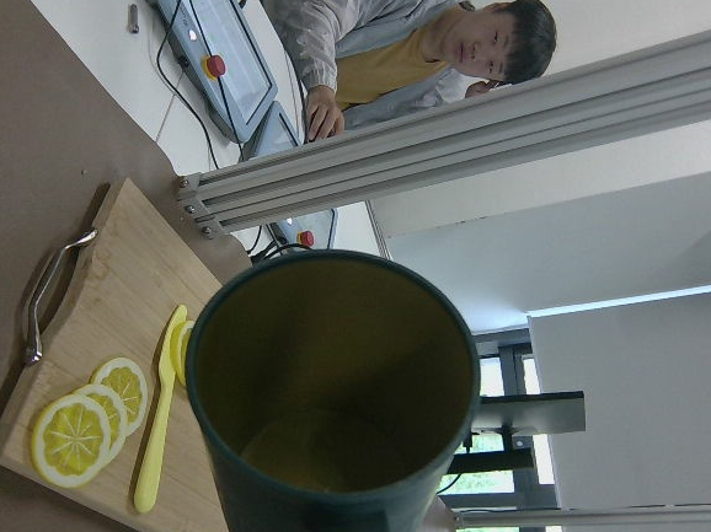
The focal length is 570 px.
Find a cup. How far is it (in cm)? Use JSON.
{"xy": [330, 463], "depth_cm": 20.8}
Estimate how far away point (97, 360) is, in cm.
41.1
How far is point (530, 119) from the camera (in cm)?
45.4
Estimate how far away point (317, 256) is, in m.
0.178
